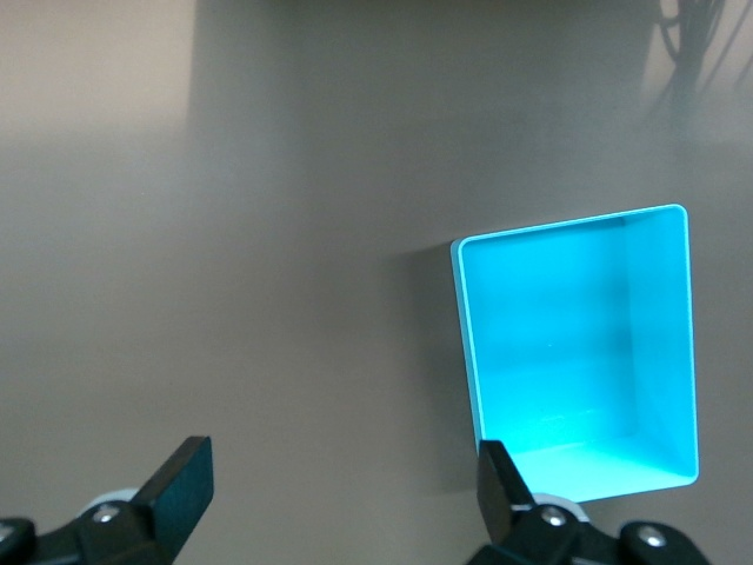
Need depth of the blue box from the camera. Answer in millimetres. No need to be exact. Return JSON.
=> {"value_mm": 568}
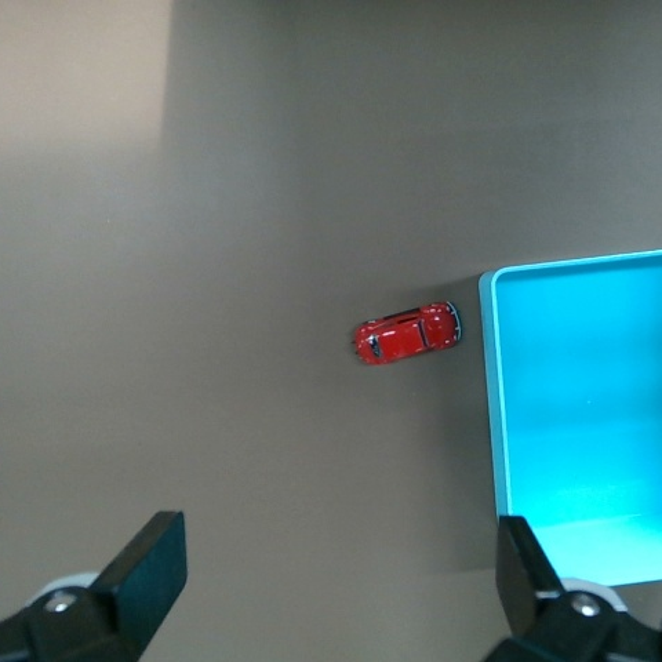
Need depth of the toy from the camera. Answer in millimetres. No need to be exact. Return JSON.
=> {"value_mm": 523}
